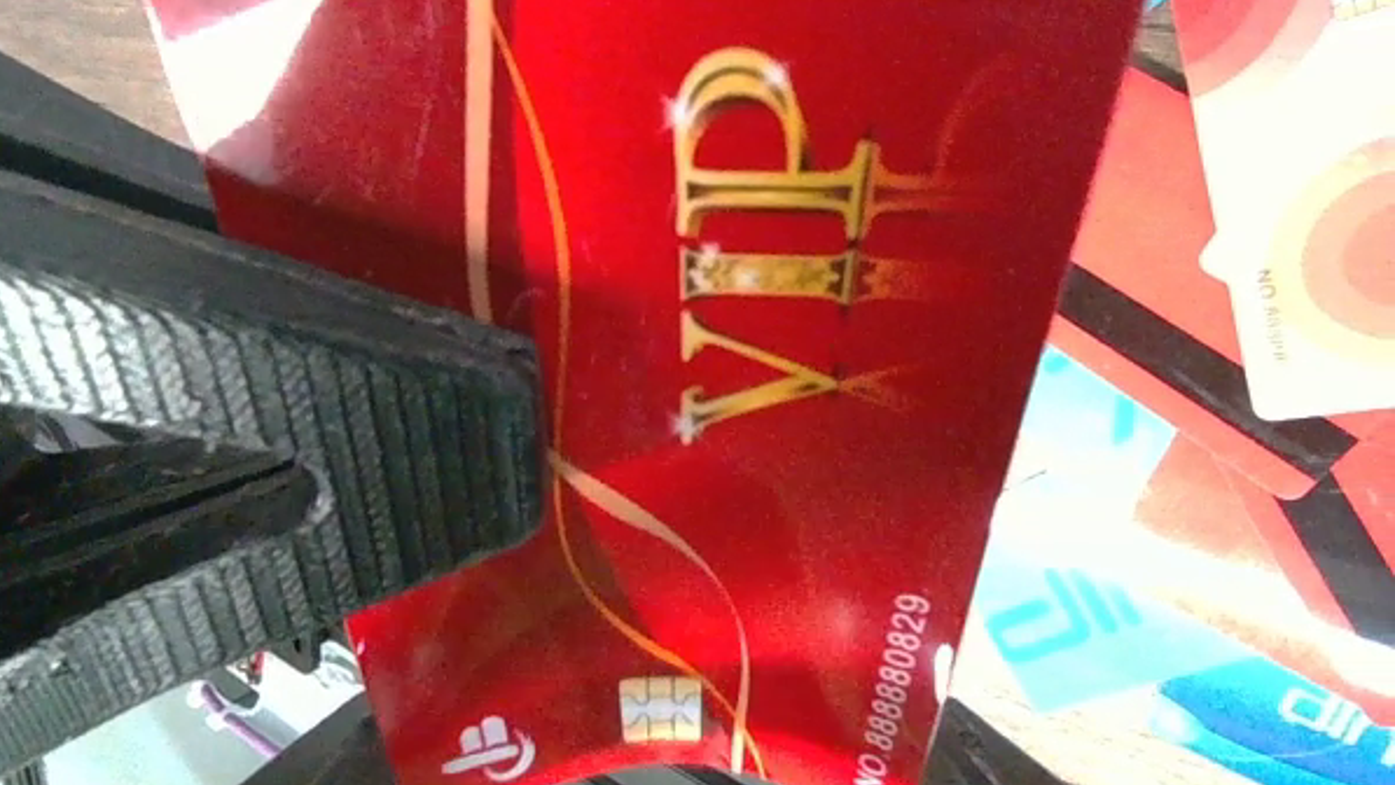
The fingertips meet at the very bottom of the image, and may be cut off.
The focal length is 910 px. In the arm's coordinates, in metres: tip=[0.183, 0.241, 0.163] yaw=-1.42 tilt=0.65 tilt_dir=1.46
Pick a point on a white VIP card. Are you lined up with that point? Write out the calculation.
White VIP card: pixel (1288, 26)
Spot straight below the gripper: (657, 747)
Gap right in the picture ~ 0.036 m
Gap up in the picture ~ 0.082 m
Picture right, in the arm's axes = (cos(yaw), sin(yaw)) = (cos(-1.42), sin(-1.42)) = (0.150, -0.989)
Picture up, in the arm's axes = (-sin(yaw), cos(yaw)) = (0.989, 0.150)
Move = gap right * picture right + gap up * picture up = 0.036 * (0.150, -0.989) + 0.082 * (0.989, 0.150) = (0.086, -0.023) m
New position = tip + move = (0.183, 0.241) + (0.086, -0.023) = (0.269, 0.218) m
Length of the move = sqrt(0.086**2 + (-0.023)**2) = 0.089 m
Lined up (within 0.02 m)? 0.089 >= 0.02, so no
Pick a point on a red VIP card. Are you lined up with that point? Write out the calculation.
Red VIP card: pixel (744, 139)
Spot straight below the gripper: (657, 747)
Gap right in the picture ~ 0.020 m
Gap up in the picture ~ 0.061 m
Picture right, in the arm's axes = (cos(yaw), sin(yaw)) = (cos(-1.42), sin(-1.42)) = (0.150, -0.989)
Picture up, in the arm's axes = (-sin(yaw), cos(yaw)) = (0.989, 0.150)
Move = gap right * picture right + gap up * picture up = 0.020 * (0.150, -0.989) + 0.061 * (0.989, 0.150) = (0.063, -0.011) m
New position = tip + move = (0.183, 0.241) + (0.063, -0.011) = (0.246, 0.230) m
Length of the move = sqrt(0.063**2 + (-0.011)**2) = 0.064 m
Lined up (within 0.02 m)? 0.064 >= 0.02, so no
